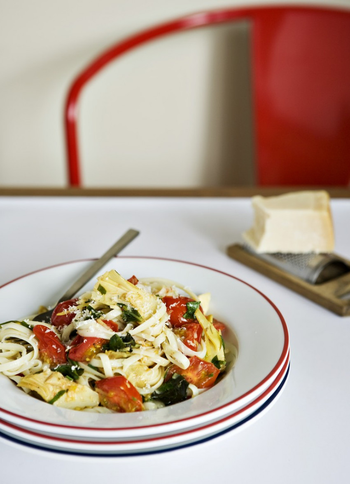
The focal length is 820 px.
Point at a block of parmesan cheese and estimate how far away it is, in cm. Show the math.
Location: (292, 223)
Endpoints: (242, 233), (331, 219)
Size in pixels = sqrt((331 - 242)^2 + (233 - 219)^2) = 90 px
Real size ≈ 9.4 cm
Depth = focal length * real size / size in pixels = 820 * 9.4 / 90 = 85.6 cm
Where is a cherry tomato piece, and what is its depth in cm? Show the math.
Location: (196, 372)
Endpoints: (166, 371), (218, 373)
Size in pixels = sqrt((218 - 166)^2 + (373 - 371)^2) = 52 px
Real size ≈ 3.9 cm
Depth = focal length * real size / size in pixels = 820 * 3.9 / 52 = 61.5 cm
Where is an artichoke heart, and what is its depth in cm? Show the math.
Location: (57, 386)
Endpoints: (22, 378), (99, 402)
Size in pixels = sqrt((99 - 22)^2 + (402 - 378)^2) = 81 px
Real size ≈ 5.7 cm
Depth = focal length * real size / size in pixels = 820 * 5.7 / 81 = 57.7 cm
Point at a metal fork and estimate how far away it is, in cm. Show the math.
Location: (91, 272)
Endpoints: (33, 320), (136, 230)
Size in pixels = sqrt((136 - 33)^2 + (320 - 230)^2) = 137 px
Real size ≈ 12.7 cm
Depth = focal length * real size / size in pixels = 820 * 12.7 / 137 = 76.0 cm
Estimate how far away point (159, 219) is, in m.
1.010
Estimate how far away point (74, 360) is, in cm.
62.9
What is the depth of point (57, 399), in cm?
58.0
